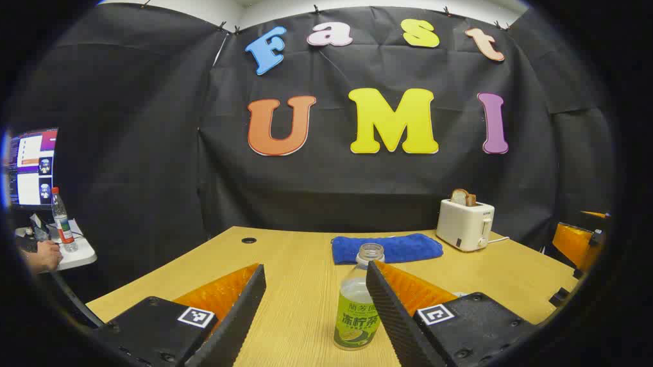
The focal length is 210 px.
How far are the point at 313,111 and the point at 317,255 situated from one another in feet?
1.857

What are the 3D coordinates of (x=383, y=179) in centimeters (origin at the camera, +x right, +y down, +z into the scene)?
(19.6, -1.4, 68.1)

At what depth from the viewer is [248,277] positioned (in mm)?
119

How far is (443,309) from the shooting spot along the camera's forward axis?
2.65 inches

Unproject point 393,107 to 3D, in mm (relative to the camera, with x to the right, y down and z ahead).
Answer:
(243, -304, 653)

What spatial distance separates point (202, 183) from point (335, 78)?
0.735 metres

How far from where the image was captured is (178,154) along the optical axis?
651 millimetres

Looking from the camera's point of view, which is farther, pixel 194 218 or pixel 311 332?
pixel 194 218

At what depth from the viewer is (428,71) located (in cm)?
63.1

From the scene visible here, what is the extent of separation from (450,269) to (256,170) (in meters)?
0.743

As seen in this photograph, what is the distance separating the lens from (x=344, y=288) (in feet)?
0.603

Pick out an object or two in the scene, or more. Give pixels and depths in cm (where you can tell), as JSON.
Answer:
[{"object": "monitor", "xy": [31, 165]}, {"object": "uncapped clear water bottle", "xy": [357, 310]}, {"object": "white toaster", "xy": [466, 224], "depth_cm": 48.4}, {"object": "folded blue towel", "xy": [387, 248]}, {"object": "wooden table", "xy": [301, 331], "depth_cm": 23.4}]

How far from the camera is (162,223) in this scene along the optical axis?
0.572 m

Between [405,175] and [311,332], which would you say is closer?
[311,332]

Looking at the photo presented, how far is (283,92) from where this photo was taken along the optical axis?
0.744 metres

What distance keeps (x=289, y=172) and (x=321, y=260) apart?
1.236 ft

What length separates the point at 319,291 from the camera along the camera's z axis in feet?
1.179
